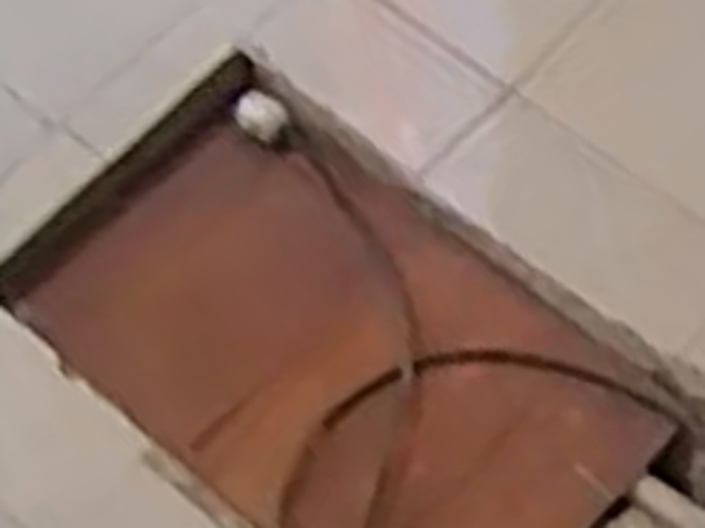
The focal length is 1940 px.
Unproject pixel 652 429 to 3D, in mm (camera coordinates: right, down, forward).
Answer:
(252, 140, 1627)

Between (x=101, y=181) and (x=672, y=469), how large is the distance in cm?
56.4

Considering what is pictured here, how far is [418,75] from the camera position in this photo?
1778 mm

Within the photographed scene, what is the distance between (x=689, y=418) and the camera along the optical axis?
1632mm

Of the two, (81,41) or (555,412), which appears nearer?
(555,412)

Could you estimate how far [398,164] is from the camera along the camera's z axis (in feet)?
5.778

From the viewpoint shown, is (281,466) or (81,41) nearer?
(281,466)

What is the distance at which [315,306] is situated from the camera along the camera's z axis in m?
1.694

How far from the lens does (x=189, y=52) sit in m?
1.777

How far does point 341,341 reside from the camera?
5.492 feet

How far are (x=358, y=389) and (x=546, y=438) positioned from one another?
0.166 m

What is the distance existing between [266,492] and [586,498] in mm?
269

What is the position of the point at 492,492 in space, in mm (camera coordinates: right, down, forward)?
(116, 190, 1616)

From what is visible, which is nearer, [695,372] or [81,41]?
[695,372]

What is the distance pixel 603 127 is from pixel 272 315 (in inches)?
13.94

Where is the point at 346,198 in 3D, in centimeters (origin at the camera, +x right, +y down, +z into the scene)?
(-0.5, -5.9, 174.3)

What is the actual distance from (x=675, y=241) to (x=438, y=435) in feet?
0.913

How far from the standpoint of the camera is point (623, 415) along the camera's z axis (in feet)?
5.374

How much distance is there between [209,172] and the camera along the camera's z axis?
1762mm

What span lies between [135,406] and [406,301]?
246 mm

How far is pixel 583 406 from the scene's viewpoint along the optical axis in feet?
5.383
